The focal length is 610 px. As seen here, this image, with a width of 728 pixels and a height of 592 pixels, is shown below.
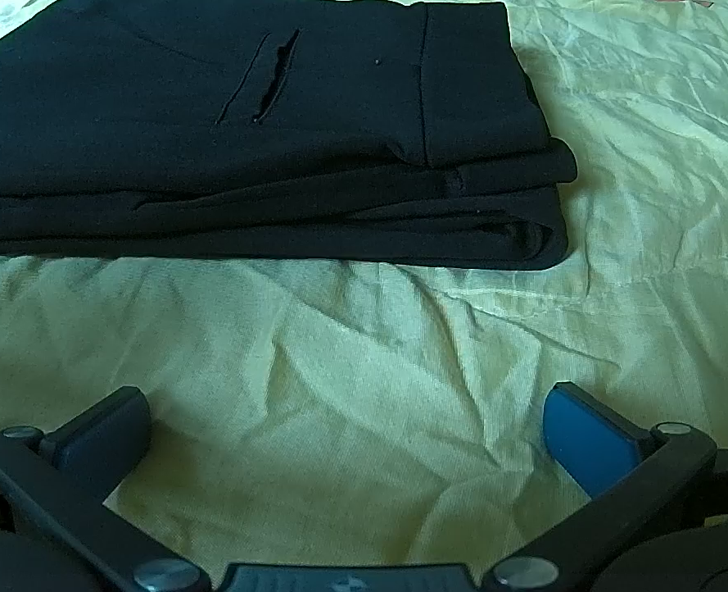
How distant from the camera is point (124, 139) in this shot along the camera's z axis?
0.187 meters

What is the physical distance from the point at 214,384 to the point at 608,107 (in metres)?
0.221

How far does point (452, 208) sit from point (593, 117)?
4.84 inches

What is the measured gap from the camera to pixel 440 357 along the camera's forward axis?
0.502ft

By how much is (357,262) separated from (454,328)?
3.6 cm

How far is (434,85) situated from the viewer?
0.206 m

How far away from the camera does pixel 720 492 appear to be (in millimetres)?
81

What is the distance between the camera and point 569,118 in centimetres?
25.2

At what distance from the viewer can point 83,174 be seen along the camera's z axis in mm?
174

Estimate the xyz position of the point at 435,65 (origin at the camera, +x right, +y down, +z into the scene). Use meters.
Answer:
(0.027, -0.086, 0.216)

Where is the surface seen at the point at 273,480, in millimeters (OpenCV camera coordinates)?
(-19, 40, 127)

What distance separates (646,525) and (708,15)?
459 millimetres

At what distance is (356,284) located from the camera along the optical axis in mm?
172

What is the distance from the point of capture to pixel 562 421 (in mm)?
123

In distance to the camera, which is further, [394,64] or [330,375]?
[394,64]

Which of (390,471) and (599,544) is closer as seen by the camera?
(599,544)

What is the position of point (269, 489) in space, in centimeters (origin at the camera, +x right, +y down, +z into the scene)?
(-2.0, 4.2, 12.6)

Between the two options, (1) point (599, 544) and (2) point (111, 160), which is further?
(2) point (111, 160)

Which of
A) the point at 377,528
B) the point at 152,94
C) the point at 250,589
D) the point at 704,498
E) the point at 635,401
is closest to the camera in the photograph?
the point at 250,589

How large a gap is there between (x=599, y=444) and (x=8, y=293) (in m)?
0.168

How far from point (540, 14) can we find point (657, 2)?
0.389 feet

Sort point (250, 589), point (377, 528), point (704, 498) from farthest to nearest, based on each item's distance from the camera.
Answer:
point (377, 528) > point (704, 498) > point (250, 589)

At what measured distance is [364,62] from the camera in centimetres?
22.2
